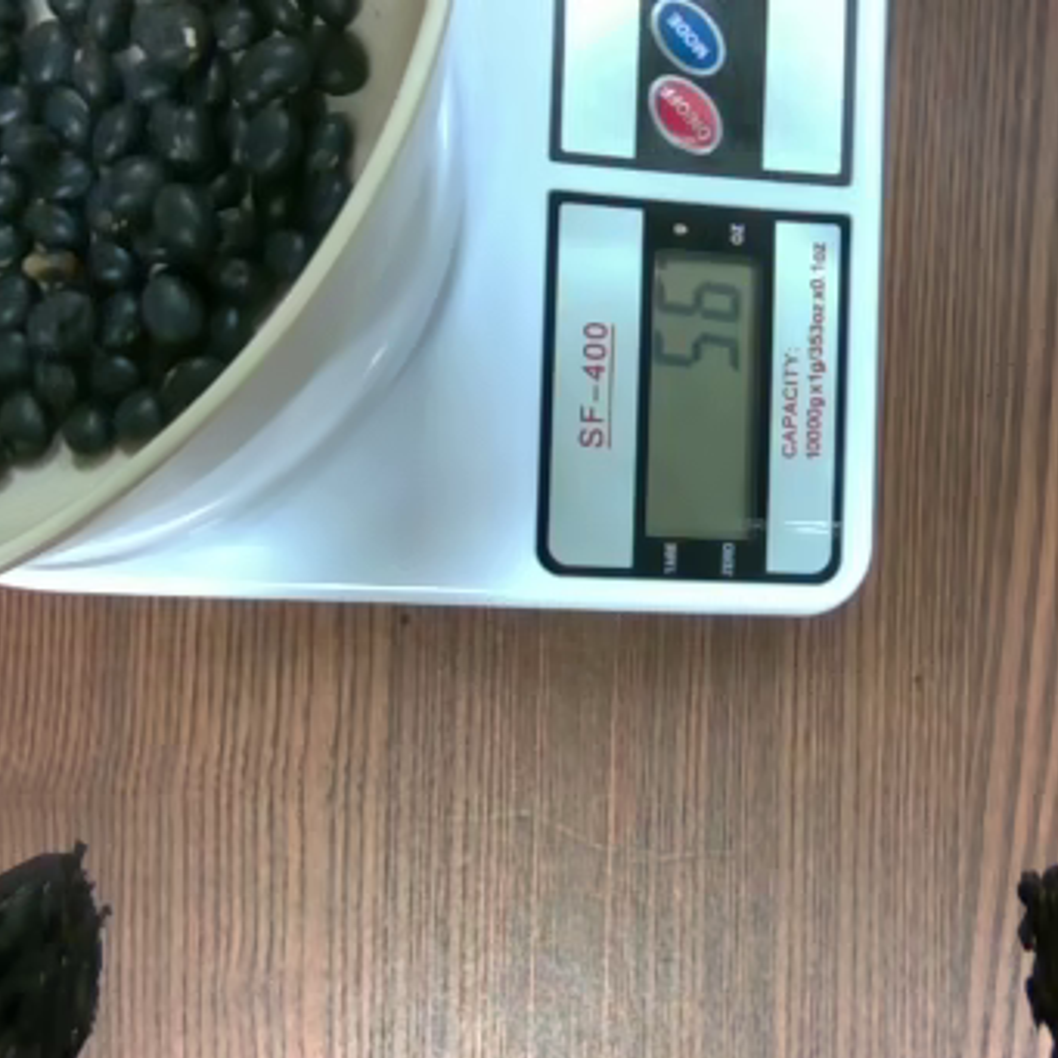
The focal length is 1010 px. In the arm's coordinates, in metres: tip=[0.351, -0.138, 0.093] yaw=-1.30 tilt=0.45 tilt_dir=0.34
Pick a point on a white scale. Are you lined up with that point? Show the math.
White scale: pixel (597, 451)
Spot straight below the gripper: (603, 730)
Error right in the picture ≈ -0.001 m
Error up in the picture ≈ 0.053 m
Picture right, in the arm's axes = (cos(yaw), sin(yaw)) = (cos(-1.30), sin(-1.30)) = (0.267, -0.964)
Picture up, in the arm's axes = (-sin(yaw), cos(yaw)) = (0.964, 0.267)
Move = error right · picture right + error up · picture up = -0.001 · (0.267, -0.964) + 0.053 · (0.964, 0.267) = (0.051, 0.015) m
Target = tip + move = (0.351, -0.138) + (0.051, 0.015) = (0.402, -0.123) m
Distance to move = √(0.051² + 0.015²) = 0.053 m
Lined up (within 0.02 m)? 0.053 ≥ 0.02, so no
